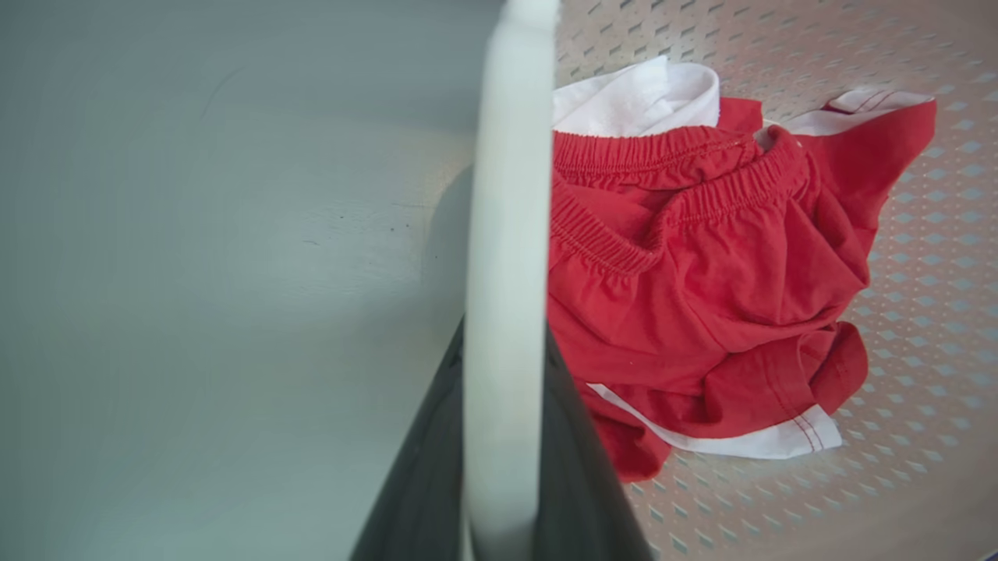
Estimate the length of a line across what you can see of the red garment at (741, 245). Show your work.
Actual span ~ 17.7 cm
Endpoints: (739, 435), (743, 100)
Span in the image = sqrt((743 - 739)**2 + (435 - 100)**2) = 335 px
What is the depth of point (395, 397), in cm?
21.4
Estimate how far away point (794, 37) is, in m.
0.151
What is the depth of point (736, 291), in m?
0.178
